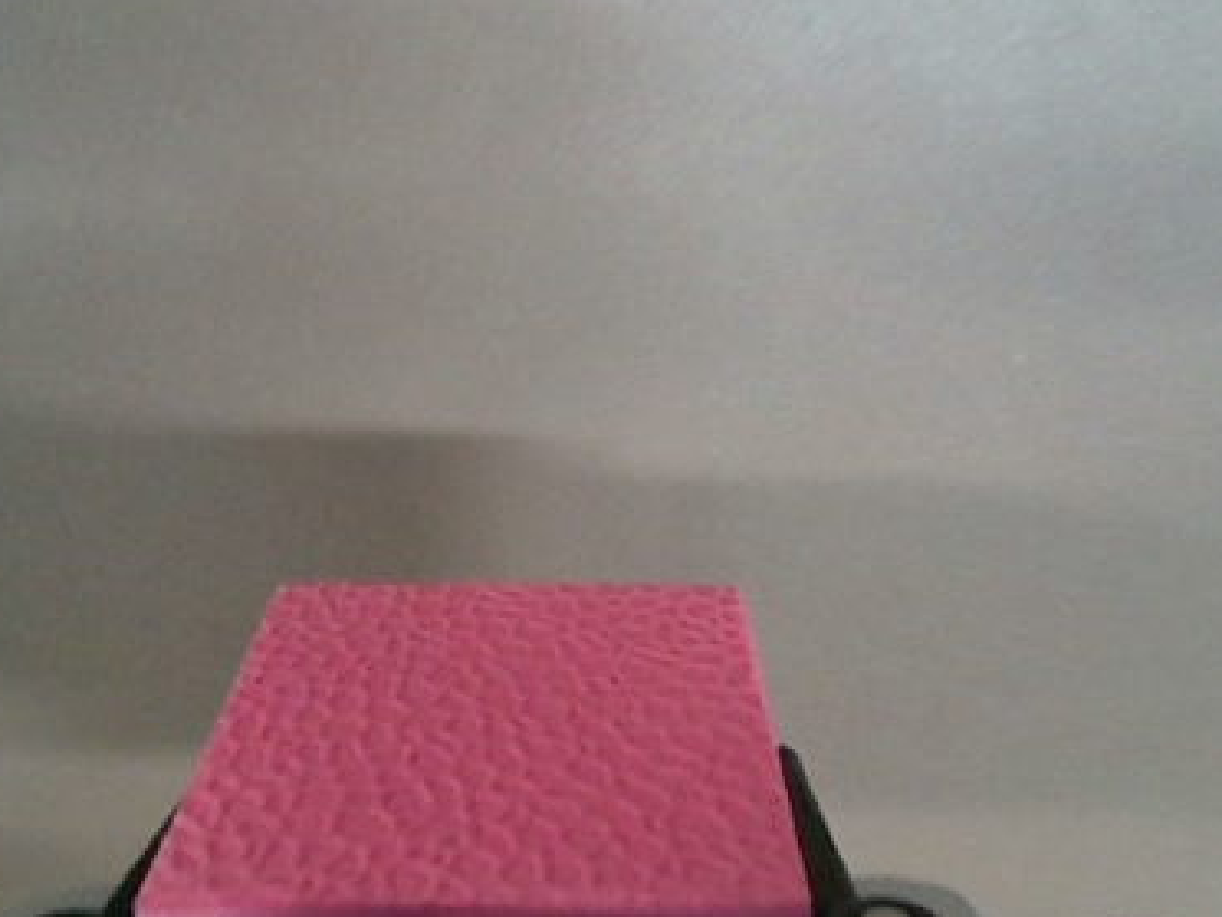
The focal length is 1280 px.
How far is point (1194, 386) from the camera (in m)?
0.244
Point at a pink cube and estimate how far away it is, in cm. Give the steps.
Pixel: (474, 872)
Opposite edges: (162, 851), (796, 851)
Apparent size = 796 - 162 = 634 px
Physical size ≈ 6.1 cm
Distance = focal length · physical size / apparent size = 1280 · 6.1 / 634 = 12.3 cm
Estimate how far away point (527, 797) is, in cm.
12.5
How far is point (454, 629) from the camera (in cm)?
15.4
